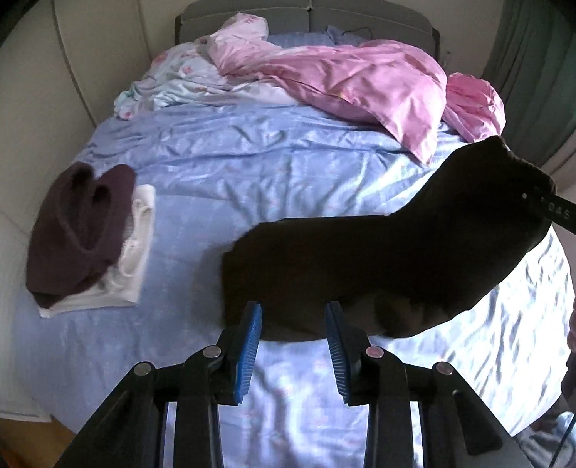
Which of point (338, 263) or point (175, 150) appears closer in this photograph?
point (338, 263)

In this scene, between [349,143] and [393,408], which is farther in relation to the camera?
[349,143]

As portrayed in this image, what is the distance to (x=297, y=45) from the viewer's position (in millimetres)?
930

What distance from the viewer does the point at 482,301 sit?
1.056 feet

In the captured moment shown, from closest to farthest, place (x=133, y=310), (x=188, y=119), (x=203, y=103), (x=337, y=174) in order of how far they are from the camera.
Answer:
(x=133, y=310) → (x=337, y=174) → (x=188, y=119) → (x=203, y=103)

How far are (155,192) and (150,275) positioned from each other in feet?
0.597

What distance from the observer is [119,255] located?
27.9cm

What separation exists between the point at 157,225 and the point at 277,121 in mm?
342

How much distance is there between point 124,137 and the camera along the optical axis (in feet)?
1.846

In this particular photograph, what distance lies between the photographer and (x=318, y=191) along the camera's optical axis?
418 millimetres

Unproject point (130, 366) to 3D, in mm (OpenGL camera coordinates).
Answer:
(-257, -207, -274)

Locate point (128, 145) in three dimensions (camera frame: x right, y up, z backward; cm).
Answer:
(-44.6, 25.5, -51.8)

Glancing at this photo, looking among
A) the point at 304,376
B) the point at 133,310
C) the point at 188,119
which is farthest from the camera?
the point at 188,119

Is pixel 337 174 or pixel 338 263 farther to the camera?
pixel 337 174

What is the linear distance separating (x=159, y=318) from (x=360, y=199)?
1.308ft

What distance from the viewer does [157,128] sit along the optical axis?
54.0 cm

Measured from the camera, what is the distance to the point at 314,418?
0.249m

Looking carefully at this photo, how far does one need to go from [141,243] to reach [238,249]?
0.185 metres

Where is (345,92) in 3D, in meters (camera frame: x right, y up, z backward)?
(0.135, 0.340, -0.481)

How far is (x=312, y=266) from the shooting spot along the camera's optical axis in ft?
0.973

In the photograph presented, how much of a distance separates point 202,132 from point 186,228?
250 millimetres

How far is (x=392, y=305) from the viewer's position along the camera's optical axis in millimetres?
264

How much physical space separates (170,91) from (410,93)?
28.56 inches
